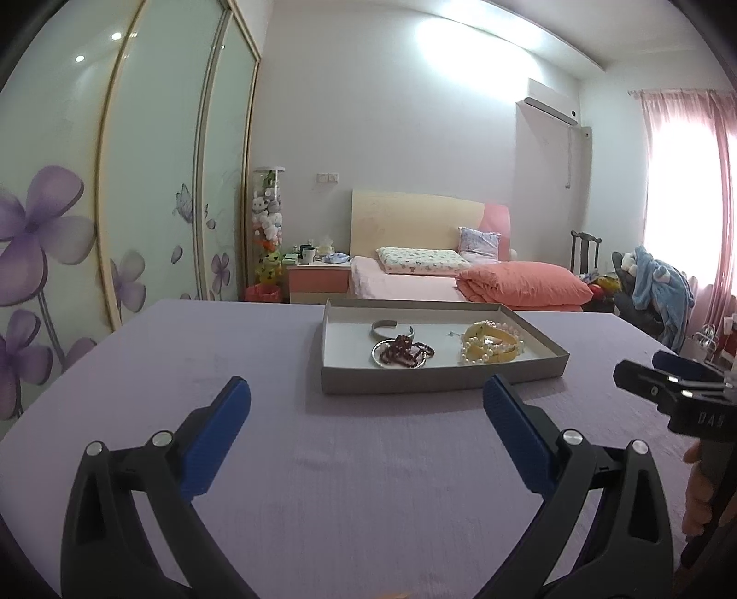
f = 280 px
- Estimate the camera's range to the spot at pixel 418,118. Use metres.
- 2.066 metres
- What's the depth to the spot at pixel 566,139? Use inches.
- 88.0 inches
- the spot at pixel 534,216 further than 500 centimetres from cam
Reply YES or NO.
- NO
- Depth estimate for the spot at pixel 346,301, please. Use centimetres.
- 47.2 centimetres
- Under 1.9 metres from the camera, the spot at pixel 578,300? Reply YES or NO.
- YES
